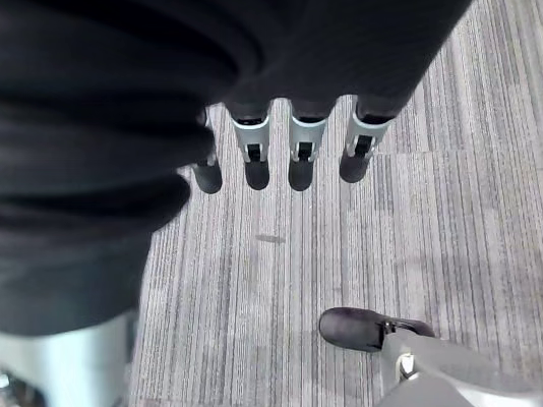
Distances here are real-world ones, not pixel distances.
- Euclidean distance the spot at (87, 322) to the spot at (122, 358): 1.3 inches.
- camera range gap the spot at (308, 359) over the spot at (61, 202): 19.0 inches.
- the spot at (87, 322) distance to camera: 3.0 inches.
- the spot at (183, 265) z-depth: 23.6 inches.
- which nearer the spot at (446, 0) vs the spot at (439, 45): The spot at (446, 0).
- camera depth of the spot at (122, 358): 4.0 inches.
